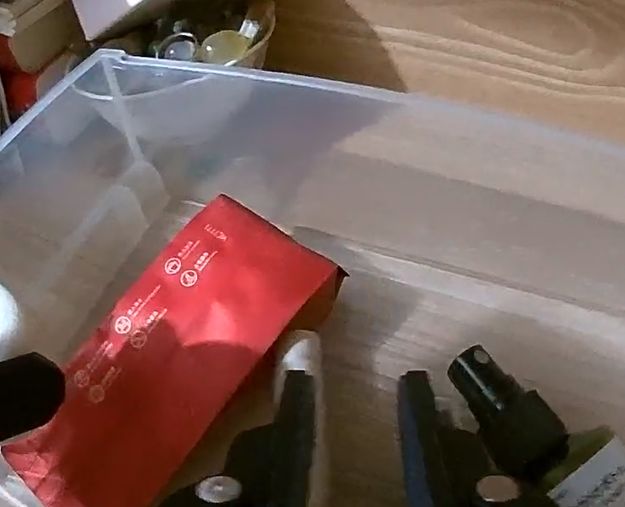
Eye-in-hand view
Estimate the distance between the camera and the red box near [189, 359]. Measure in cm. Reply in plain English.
Estimated at 16.1 centimetres.
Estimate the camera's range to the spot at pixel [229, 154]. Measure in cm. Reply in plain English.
The depth is 20.4 centimetres.
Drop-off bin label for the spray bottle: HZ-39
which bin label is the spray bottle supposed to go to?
HZ-39
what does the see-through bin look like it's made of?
clear plastic
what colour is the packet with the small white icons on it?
red
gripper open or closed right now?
The gripper is open.
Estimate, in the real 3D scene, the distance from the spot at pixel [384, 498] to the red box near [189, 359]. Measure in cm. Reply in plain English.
Somewhere around 7.5 centimetres.
